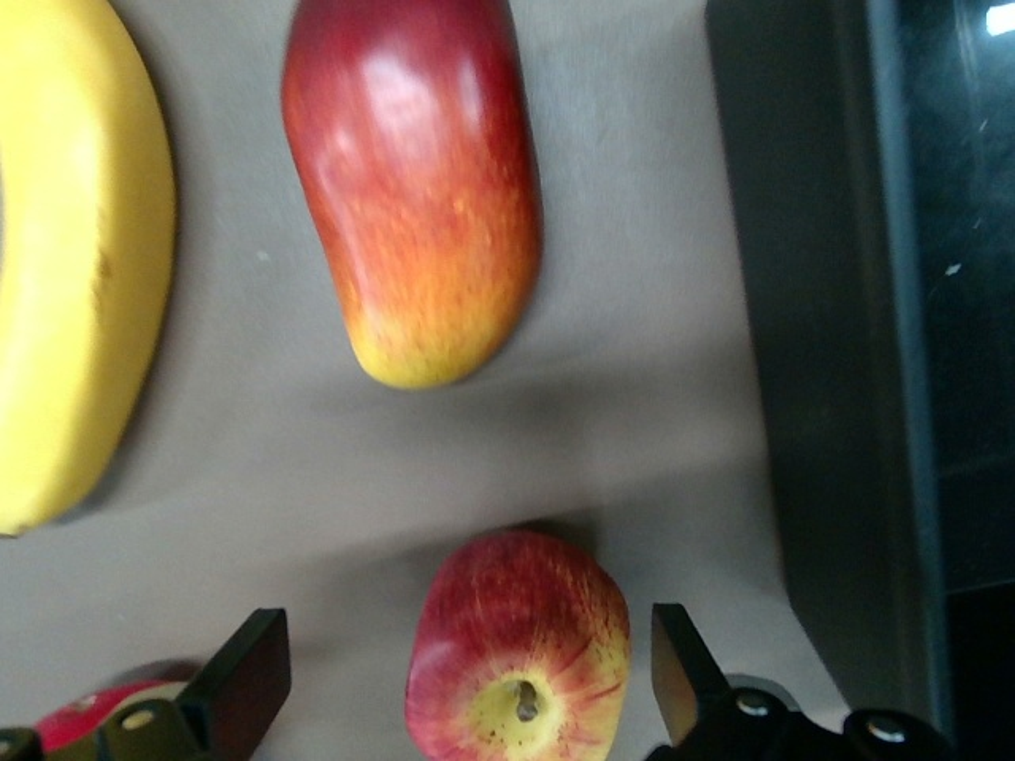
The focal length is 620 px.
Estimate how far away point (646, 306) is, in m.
0.202
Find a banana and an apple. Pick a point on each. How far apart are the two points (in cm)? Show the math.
Banana: at (86, 162), depth ≈ 16.4 cm
Apple: at (519, 666), depth ≈ 16.6 cm
Offset in the image plane ≈ 17.9 cm
Depth offset = 16.6 − 16.4 = 0.2 cm
Total distance = √(offset in the image plane² + depth offset²) = √(17.9² + 0.2²) = 17.9 cm
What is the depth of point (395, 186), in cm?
14.3
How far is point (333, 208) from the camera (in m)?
0.150
